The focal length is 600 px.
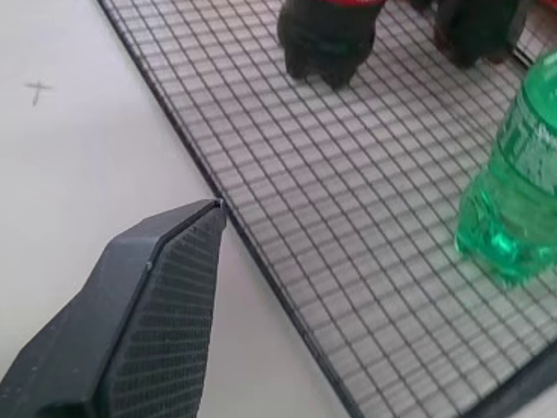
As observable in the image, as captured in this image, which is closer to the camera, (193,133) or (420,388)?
(420,388)

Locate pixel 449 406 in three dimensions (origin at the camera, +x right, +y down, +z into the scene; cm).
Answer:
(7.5, 8.6, 25.7)

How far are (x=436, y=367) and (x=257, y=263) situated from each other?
0.315ft

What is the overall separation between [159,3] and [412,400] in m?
0.30

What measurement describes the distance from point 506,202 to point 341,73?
148 mm

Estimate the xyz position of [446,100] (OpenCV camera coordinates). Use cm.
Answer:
(11.3, -7.3, 39.0)

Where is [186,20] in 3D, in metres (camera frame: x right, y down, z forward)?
(-0.060, -0.125, 0.400)

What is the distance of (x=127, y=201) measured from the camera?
0.990 ft

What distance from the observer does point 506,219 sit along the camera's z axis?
0.27 meters

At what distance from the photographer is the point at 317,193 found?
323 millimetres

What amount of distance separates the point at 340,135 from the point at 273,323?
0.438ft

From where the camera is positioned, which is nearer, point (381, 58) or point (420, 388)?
point (420, 388)

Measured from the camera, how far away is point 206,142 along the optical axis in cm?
33.5

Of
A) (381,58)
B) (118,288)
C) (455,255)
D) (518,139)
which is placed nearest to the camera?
(118,288)

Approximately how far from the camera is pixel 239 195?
314 millimetres

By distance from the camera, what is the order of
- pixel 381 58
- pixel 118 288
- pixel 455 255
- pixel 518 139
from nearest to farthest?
pixel 118 288 → pixel 518 139 → pixel 455 255 → pixel 381 58

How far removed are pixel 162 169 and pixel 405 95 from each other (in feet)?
0.55

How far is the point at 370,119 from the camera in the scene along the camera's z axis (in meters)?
0.37

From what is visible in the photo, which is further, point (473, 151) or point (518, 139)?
point (473, 151)

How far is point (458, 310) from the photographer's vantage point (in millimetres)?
288

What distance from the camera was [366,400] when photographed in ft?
0.83

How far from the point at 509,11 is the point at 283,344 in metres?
0.26

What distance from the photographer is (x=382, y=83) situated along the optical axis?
39.2cm
